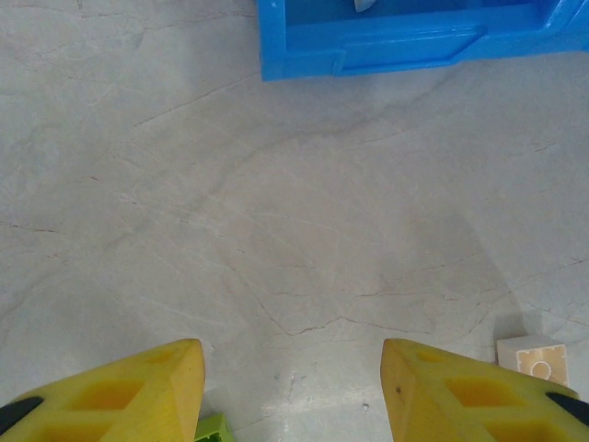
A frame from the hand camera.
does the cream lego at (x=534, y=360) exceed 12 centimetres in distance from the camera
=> Yes.
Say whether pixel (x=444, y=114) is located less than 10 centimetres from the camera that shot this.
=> No.
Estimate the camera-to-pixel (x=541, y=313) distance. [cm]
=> Approx. 24.0 centimetres.
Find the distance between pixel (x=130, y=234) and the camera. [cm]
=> Approx. 22.0 centimetres.
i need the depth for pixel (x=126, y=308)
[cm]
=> Approx. 22.1 centimetres.
